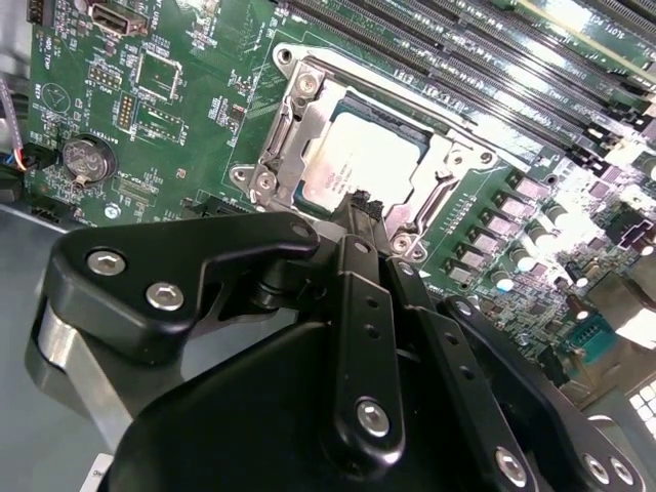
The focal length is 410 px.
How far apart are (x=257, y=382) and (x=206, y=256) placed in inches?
1.22

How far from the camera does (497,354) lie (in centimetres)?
10.4

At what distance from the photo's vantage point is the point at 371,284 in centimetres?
10.3

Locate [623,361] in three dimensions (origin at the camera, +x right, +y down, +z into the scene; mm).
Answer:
(149, 59, 202)

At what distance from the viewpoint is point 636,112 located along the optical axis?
0.489 ft

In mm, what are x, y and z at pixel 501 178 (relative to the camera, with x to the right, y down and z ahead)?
(78, -29, 179)

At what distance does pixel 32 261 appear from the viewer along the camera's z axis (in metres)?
0.181

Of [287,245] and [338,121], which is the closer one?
[287,245]

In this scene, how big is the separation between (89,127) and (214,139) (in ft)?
0.188

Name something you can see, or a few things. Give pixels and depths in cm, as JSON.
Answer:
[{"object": "green circuit board", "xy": [196, 92], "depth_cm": 16.9}]

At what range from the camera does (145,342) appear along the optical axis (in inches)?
2.70

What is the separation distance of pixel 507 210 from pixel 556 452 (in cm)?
11.8

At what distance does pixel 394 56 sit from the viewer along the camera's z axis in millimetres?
154

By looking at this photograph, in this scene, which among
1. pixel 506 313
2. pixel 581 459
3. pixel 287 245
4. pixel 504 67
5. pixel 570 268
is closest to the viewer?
pixel 581 459

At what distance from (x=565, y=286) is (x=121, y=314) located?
0.690ft

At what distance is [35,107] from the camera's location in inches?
6.98

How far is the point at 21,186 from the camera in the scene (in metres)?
0.197

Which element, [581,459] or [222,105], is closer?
[581,459]
